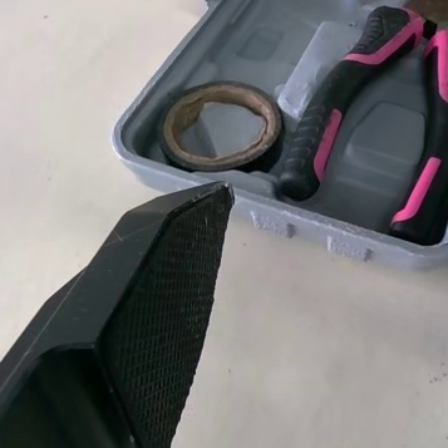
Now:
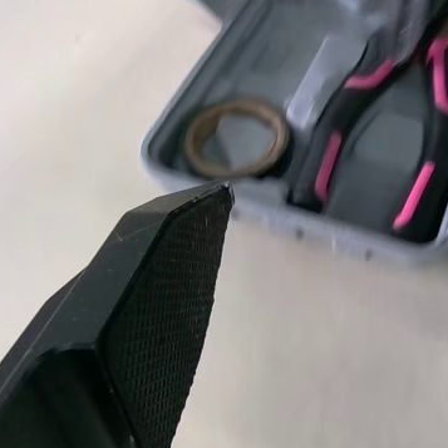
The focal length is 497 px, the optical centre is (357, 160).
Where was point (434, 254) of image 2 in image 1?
[440, 255]
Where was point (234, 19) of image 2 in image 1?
[221, 0]
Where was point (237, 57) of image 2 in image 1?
[224, 41]
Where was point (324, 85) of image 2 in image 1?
[319, 73]
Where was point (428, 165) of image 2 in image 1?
[433, 159]
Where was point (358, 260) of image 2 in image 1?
[356, 260]
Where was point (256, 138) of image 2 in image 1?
[244, 126]
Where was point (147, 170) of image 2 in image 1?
[120, 156]
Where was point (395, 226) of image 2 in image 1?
[396, 224]
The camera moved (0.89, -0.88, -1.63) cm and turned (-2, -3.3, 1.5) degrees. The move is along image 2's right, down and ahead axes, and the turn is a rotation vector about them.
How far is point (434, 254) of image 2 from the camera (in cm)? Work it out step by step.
In image 1: (440, 255)
Lens distortion: small
Without the rotation = (440, 255) rotated by (2, 3.3, -1.5) degrees = (471, 236)
Parallax in x = 471 − 434 = 37 px
Pixels from centre = 471 − 357 = 114 px
Depth = (focal length × move right − pixels from centre × move ahead) / parallax = (497 × 0.89 − 114 × (-1.63)) / 37 = (442.33 − (-185.82)) / 37 = 628.15 / 37 = 17.0 cm
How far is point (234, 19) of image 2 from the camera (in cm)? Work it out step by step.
In image 1: (221, 0)
Lens distortion: small
Without the rotation = (221, 0) rotated by (2, 3.3, -1.5) degrees = (246, -14)
Parallax in y = -14 − 19 = -33 px
Pixels from centre = -14 − 160 = -174 px
Depth = (focal length × move down − pixels from centre × move ahead) / parallax = (497 × (-0.88) − (-174) × (-1.63)) / (-33) = (-437.36 − 283.62) / (-33) = -720.98 / (-33) = 21.8 cm
